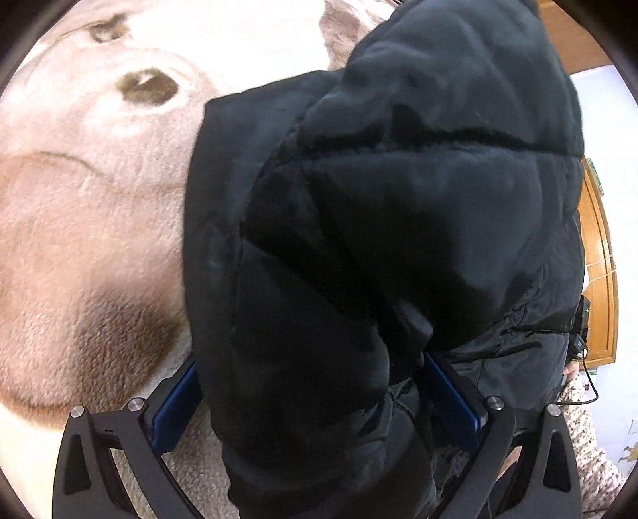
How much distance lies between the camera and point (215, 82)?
103 millimetres

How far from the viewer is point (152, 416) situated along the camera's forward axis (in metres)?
0.055

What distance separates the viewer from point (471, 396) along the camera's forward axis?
0.066 m

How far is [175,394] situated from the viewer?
6.9 centimetres

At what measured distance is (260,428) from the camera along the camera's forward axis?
0.212ft

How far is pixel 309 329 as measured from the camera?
61 mm

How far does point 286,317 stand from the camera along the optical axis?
0.061 meters

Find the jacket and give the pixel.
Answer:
(379,240)

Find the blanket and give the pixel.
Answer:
[80,240]

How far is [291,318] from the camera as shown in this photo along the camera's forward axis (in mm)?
61

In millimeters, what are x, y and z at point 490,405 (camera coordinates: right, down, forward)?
(58, 42, 59)
